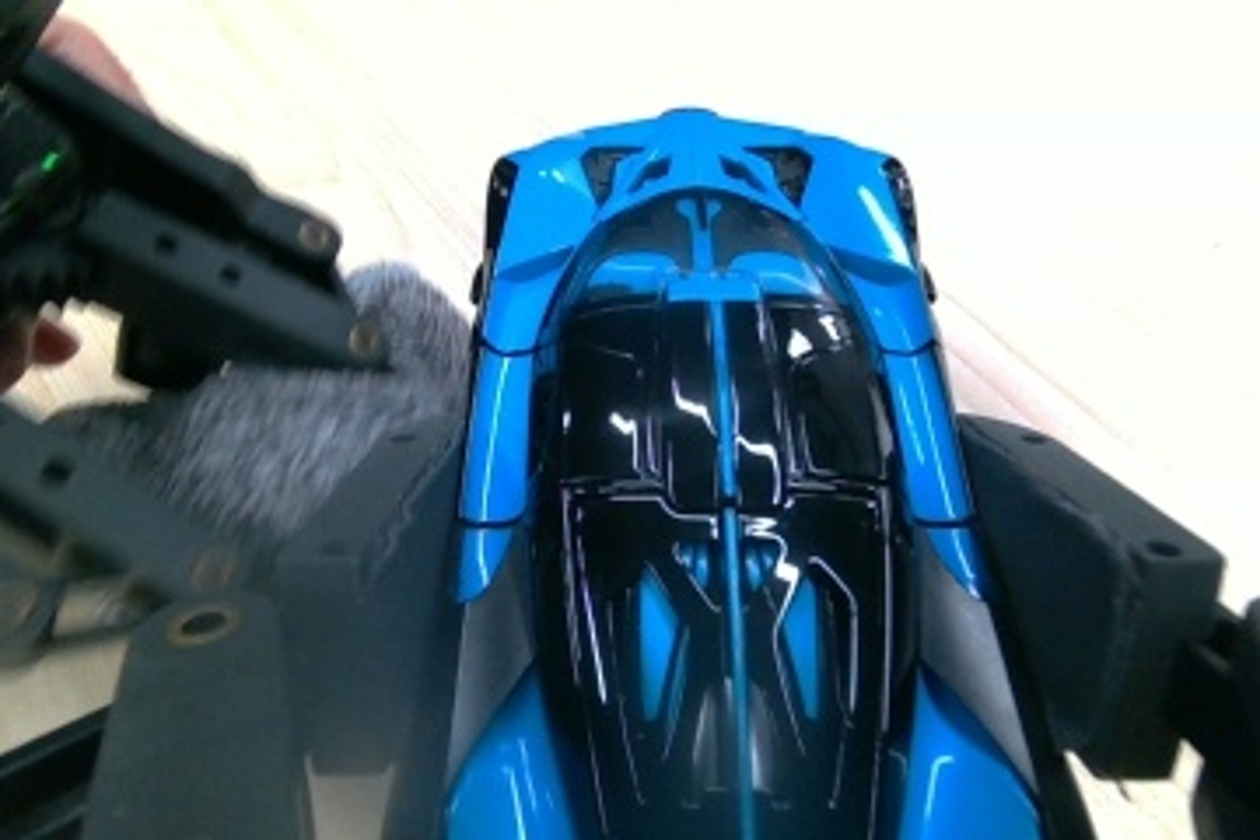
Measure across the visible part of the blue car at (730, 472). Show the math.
True size ~ 5.2 cm
Edges: (465, 475), (962, 471)
Size in pixels = sqrt((962 - 465)**2 + (475 - 471)**2) = 497 px
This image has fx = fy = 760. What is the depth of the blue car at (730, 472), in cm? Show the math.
Depth = focal length * true size / size in pixels = 760 * 5.2 / 497 = 8.0 cm
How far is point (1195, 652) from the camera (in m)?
0.062
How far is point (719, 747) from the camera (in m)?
0.065
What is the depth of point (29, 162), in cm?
11.2
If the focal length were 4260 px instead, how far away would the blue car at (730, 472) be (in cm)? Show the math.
Depth = focal length * true size / size in pixels = 4260 * 5.2 / 497 = 44.6 cm
